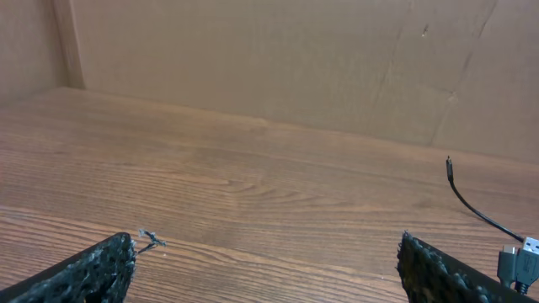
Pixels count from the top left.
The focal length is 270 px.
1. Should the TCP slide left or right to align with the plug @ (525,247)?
right
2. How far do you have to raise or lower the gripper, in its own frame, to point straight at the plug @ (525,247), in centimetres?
down: 11.0
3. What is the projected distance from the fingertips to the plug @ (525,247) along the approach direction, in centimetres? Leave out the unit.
10.8
